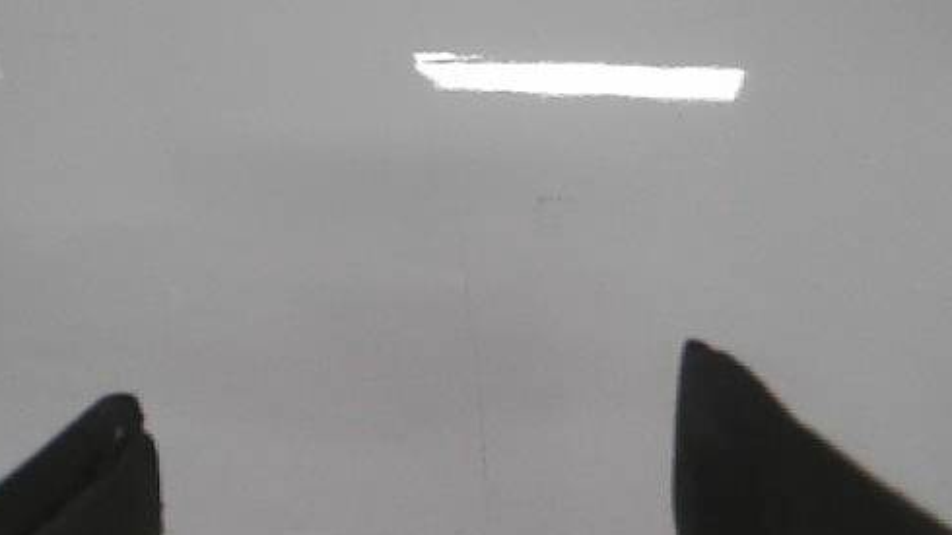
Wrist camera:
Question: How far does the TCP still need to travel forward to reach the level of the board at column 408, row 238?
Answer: Roughly 21.8 centimeters ahead of the tips.

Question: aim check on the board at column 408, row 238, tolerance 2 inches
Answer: No

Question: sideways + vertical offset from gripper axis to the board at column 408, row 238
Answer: Move 0.2 centimeters to the left and 6.5 centimeters down.

